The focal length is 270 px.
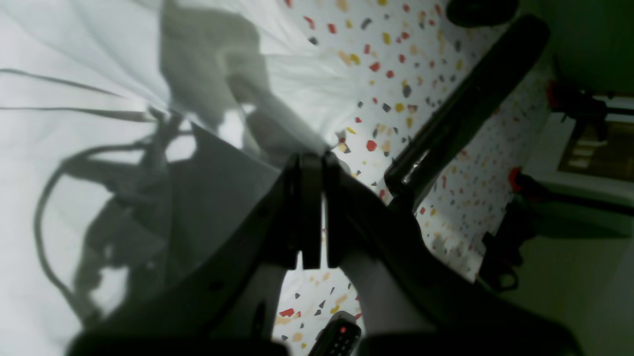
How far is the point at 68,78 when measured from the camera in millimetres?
155

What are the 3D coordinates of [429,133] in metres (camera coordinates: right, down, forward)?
(0.135, -0.054, 0.326)

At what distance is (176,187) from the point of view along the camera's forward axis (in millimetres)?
178

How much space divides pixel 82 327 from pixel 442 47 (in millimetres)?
434

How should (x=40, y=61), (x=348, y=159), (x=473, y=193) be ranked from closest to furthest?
(x=40, y=61) → (x=348, y=159) → (x=473, y=193)

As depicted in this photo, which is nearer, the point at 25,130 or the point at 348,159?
the point at 25,130

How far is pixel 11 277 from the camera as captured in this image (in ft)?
0.504

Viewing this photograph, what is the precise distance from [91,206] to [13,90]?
74 mm

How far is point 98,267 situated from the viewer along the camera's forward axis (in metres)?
0.179

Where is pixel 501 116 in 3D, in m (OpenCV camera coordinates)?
(0.305, -0.102, 0.446)

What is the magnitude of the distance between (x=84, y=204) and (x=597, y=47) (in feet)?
2.397

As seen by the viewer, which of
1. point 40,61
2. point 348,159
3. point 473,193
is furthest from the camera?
point 473,193

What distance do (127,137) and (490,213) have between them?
20.94 inches

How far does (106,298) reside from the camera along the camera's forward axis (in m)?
0.181

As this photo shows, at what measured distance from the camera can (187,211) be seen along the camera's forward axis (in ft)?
0.594

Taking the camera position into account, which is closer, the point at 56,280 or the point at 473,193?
the point at 56,280

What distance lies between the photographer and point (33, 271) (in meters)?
0.160

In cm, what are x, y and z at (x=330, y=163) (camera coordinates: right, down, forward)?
(0.5, -0.6, 10.5)

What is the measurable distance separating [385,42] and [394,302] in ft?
0.937

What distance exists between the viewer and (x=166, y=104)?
17.0cm

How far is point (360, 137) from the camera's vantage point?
28.9 cm

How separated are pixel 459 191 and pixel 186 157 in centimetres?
38.6

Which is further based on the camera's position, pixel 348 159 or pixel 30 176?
pixel 348 159
